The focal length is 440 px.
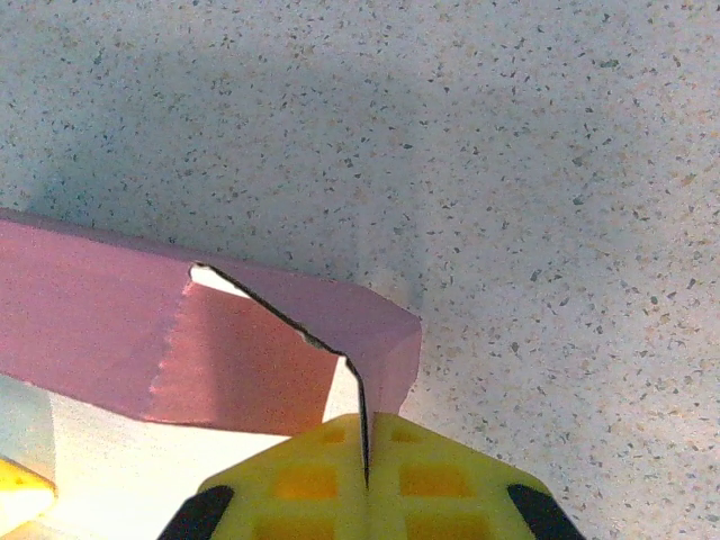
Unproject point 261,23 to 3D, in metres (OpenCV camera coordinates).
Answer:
(-0.050, -0.126, 0.219)

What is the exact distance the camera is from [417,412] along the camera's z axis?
19.5 centimetres

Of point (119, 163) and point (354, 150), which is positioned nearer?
point (354, 150)

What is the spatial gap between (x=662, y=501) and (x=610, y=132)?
0.153 metres

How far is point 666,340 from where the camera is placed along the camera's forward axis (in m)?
0.178

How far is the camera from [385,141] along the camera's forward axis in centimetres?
20.4

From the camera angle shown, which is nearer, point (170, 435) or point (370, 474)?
point (370, 474)

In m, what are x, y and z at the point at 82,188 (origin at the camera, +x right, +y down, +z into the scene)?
(-0.150, -0.046, 0.234)

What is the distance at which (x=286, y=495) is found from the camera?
7.1cm

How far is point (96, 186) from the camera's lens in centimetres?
23.3

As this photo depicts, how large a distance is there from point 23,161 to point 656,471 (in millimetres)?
346

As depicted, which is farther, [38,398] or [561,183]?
[38,398]

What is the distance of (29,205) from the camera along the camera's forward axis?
0.787ft

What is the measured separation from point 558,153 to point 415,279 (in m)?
0.083

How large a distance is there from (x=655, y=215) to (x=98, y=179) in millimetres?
269

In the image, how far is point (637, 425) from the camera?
0.179m

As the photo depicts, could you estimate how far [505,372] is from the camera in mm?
189

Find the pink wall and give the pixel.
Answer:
(101, 321)
